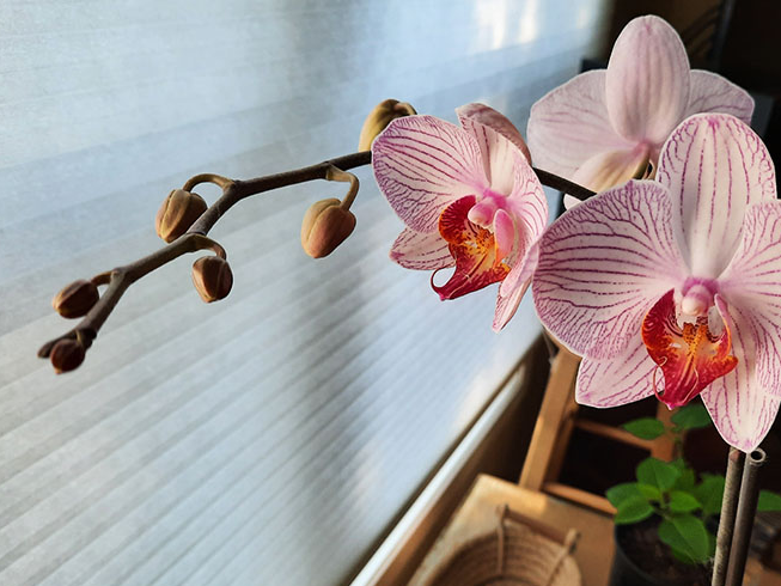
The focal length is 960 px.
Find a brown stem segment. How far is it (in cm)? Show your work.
Position in the image: (211, 218)
Endpoints: (38, 352), (555, 175)
Size in the image = sqrt((555 - 38)^2 + (352 - 175)^2) = 546 px
Actual size: about 15.1 cm
Distance from the camera = focal length * actual size / size in the image = 960 * 15.1 / 546 = 26.5 cm
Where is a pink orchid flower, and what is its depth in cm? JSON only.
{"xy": [711, 288], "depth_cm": 30.3}
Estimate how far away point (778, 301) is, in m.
0.297
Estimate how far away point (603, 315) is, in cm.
30.7
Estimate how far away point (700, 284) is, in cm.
30.4
